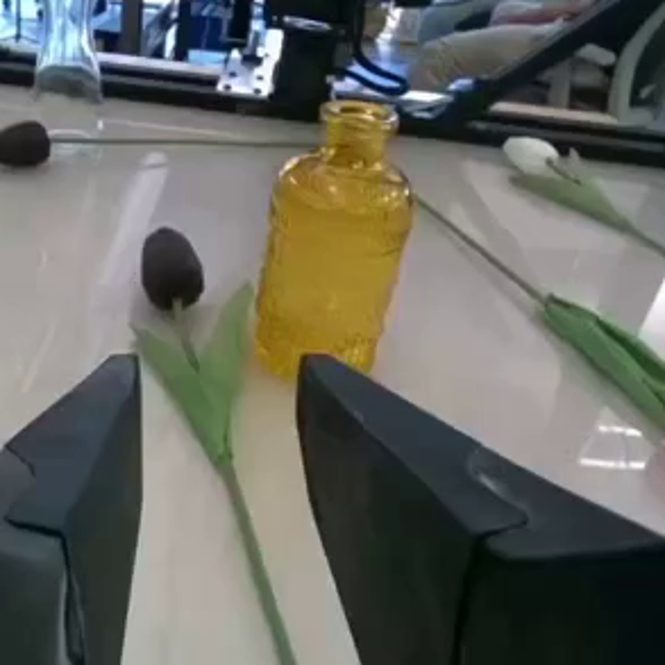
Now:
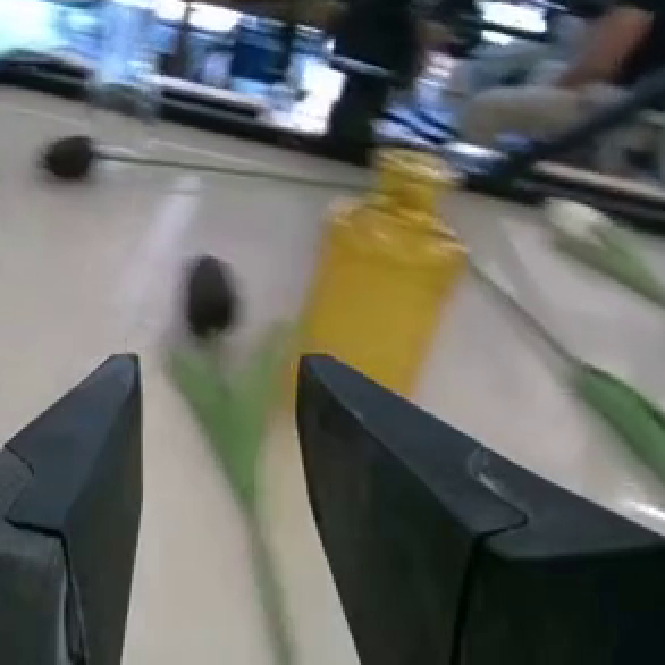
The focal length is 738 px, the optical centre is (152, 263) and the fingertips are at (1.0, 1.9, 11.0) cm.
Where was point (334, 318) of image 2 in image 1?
[296, 276]
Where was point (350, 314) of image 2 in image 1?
[311, 270]
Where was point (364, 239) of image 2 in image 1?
[317, 195]
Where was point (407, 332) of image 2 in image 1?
[369, 281]
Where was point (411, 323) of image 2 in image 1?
[373, 272]
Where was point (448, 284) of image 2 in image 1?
[405, 231]
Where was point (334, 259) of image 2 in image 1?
[290, 218]
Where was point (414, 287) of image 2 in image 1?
[372, 236]
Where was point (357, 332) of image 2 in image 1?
[320, 287]
